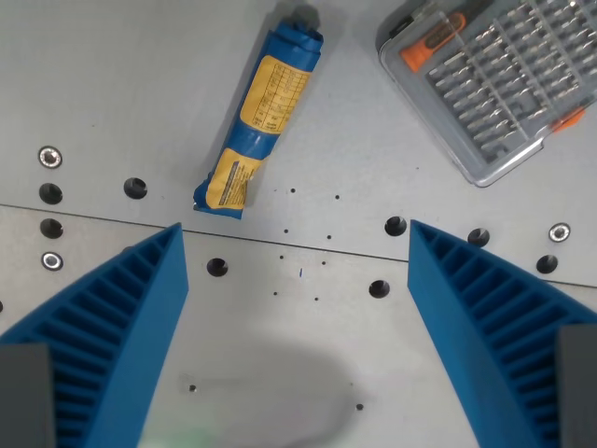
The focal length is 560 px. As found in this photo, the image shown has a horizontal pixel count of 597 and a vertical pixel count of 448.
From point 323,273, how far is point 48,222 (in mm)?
228

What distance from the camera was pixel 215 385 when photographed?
1.764 ft

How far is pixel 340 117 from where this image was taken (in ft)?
1.393

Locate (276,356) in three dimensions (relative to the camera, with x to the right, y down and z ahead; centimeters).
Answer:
(-2.3, 11.7, 52.3)

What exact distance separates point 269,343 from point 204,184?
6.87 inches

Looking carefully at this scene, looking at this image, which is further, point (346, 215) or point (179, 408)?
point (179, 408)

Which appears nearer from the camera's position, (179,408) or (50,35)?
(50,35)

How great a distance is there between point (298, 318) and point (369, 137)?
176 mm

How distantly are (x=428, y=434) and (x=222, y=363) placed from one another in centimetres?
22.0

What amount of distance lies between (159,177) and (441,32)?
9.19 inches

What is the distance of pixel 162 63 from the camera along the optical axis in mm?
404

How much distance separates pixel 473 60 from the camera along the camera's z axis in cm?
39.5

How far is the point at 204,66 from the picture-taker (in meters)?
0.406

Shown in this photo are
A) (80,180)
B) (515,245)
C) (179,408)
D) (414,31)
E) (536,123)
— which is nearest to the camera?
(414,31)

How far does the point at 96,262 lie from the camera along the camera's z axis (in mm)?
475

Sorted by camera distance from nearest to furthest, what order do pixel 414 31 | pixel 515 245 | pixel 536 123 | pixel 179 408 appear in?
1. pixel 414 31
2. pixel 536 123
3. pixel 515 245
4. pixel 179 408

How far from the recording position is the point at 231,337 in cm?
51.3

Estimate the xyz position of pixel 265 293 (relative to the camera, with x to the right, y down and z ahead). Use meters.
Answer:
(-0.031, 0.056, 0.493)

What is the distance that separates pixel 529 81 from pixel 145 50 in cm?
27.1

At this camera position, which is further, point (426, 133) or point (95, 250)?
point (95, 250)

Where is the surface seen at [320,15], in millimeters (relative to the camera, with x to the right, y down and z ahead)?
(13, -148, 392)

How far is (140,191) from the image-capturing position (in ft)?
1.478

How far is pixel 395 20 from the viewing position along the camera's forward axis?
0.394m
